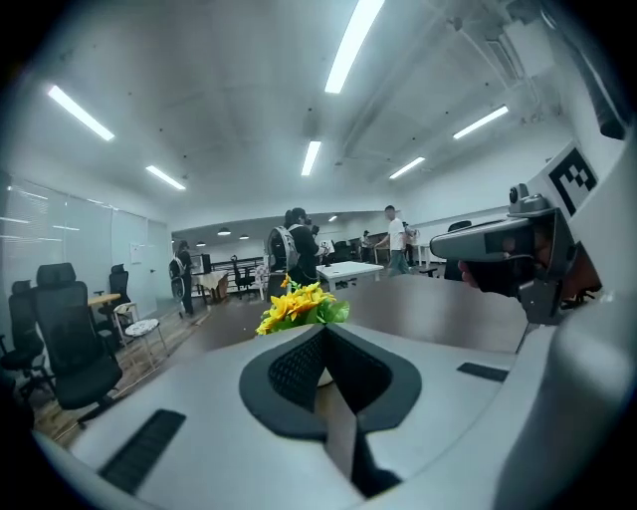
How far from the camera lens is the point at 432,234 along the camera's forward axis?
4.181m
